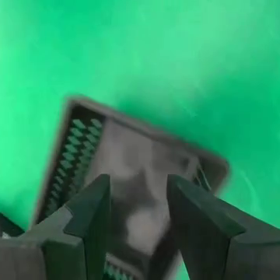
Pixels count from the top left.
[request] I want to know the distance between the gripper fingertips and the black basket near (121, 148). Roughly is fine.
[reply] 4 in
